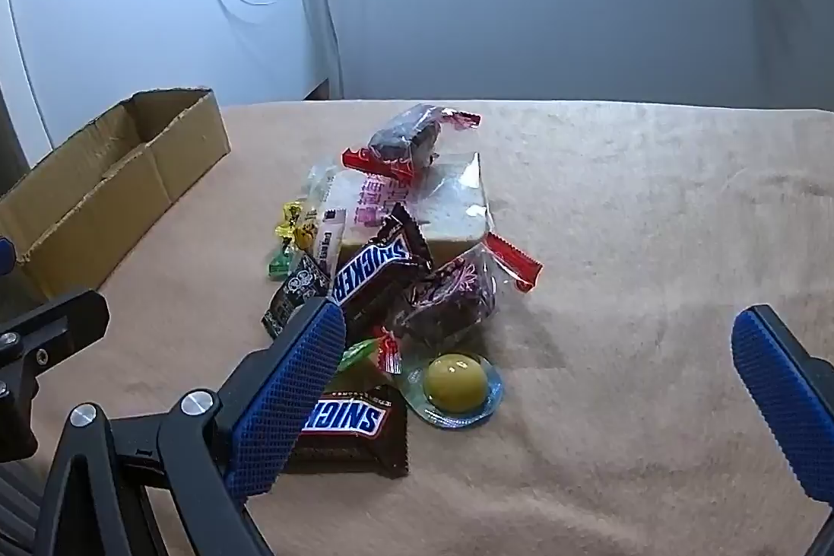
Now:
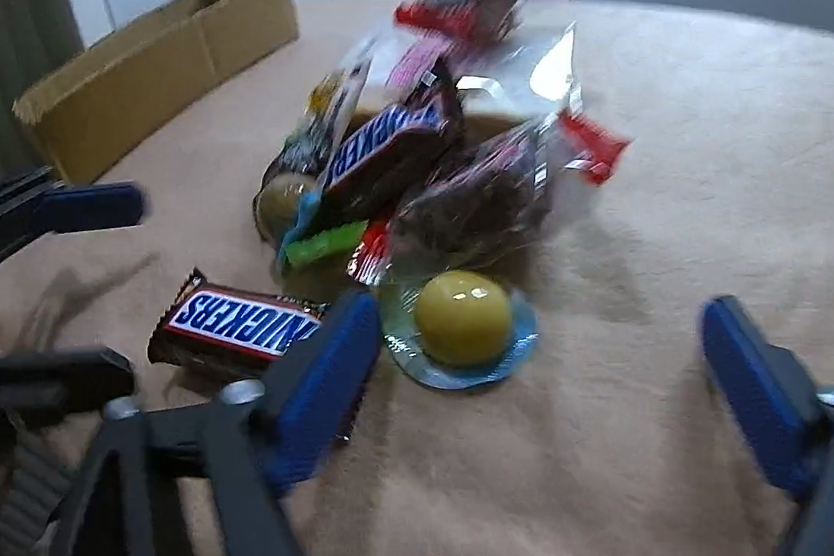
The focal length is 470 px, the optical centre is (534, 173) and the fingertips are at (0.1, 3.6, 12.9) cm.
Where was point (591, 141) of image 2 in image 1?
[516, 262]
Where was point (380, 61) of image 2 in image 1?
[343, 200]
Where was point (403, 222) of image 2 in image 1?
[403, 329]
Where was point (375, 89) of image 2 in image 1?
[351, 228]
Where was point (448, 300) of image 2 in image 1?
[446, 374]
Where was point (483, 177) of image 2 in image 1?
[453, 296]
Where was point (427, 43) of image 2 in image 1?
[377, 181]
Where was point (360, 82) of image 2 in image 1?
[340, 225]
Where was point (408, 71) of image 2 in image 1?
[370, 208]
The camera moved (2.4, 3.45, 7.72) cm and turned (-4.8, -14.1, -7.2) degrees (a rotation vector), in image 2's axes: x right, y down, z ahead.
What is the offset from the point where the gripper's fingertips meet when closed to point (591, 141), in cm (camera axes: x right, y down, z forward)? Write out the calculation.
Same point in image 1: (516, 262)
Lens distortion: small
Without the rotation = (516, 262) rotated by (4.8, 14.1, 7.2) degrees = (624, 227)
Disparity in y = 227 - 141 = 86 px
Pixels from centre = 227 - 173 = 54 px
Depth = (focal length * move down - pixels from centre * move ahead) / disparity = (470 * 3.45 - 54 * 7.72) / 86 = (1621.5 - 416.88) / 86 = 1204.62 / 86 = 14.0 cm
Right of the camera = (x - centre x) * depth / focal length = (591 - 534) * 14.0 / 470 = 1.7 cm
Down from the camera = (y - centre y) * depth / focal length = (141 - 173) * 14.0 / 470 = -1.0 cm
Offset = (right, down, depth) - fingertips = (1.7, -1.0, 14.0) - (0.1, 3.6, 12.9) = (1.6, -4.6, 1.1) cm
Would closing now pinch that exact spot? no
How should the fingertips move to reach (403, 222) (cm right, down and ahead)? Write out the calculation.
Same point in image 1: (403, 329)
Lens distortion: too large to triangulate
Estimated depth ≈ 13.7 cm
Right of the camera = (x - centre x) * depth / focal length = (403 - 534) * 13.7 / 470 = -3.8 cm
Down from the camera = (y - centre y) * depth / focal length = (222 - 173) * 13.7 / 470 = 1.4 cm
Offset = (right, down, depth) - fingertips = (-3.8, 1.4, 13.7) - (0.1, 3.6, 12.9) = (-3.9, -2.2, 0.8) cm
Would closing now pinch that exact spot? no
